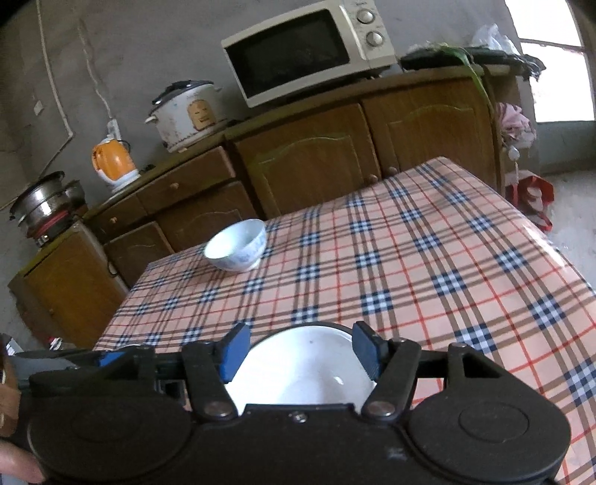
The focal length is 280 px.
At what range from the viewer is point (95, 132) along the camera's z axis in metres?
1.163

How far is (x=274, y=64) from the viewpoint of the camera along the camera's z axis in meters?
0.646

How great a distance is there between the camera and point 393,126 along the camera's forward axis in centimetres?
64.5

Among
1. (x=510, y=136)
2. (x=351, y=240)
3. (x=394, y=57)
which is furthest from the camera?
(x=510, y=136)

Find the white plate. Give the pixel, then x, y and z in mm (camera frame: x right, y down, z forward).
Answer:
(302, 369), at (4, 115, 281)

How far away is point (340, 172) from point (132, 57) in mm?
1259

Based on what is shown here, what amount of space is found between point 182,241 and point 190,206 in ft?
0.500

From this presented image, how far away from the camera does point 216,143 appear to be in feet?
2.387

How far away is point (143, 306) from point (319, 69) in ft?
2.527

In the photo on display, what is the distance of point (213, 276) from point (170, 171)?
0.440m

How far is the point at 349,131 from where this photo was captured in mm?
670

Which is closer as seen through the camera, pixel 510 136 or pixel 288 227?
pixel 288 227

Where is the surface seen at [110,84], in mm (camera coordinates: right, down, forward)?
(-1016, -955, 1005)

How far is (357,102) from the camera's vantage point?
622 mm

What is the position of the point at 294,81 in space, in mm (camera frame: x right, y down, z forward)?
(-12, -510, 670)

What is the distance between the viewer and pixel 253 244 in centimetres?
47.9

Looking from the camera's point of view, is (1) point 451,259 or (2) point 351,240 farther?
(2) point 351,240

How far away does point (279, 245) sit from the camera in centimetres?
56.4
